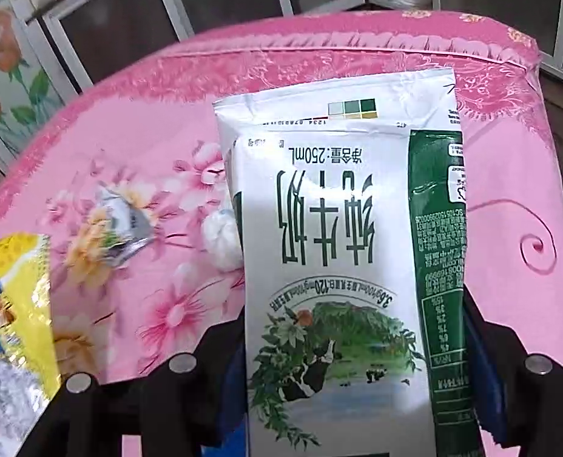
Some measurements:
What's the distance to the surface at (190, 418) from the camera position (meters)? 0.072 m
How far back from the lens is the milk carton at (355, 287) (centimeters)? 9.8 cm
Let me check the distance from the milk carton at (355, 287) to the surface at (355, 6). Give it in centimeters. 188.4 cm
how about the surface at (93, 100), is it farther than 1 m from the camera No
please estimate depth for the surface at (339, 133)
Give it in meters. 0.109 m
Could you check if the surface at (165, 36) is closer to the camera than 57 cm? No
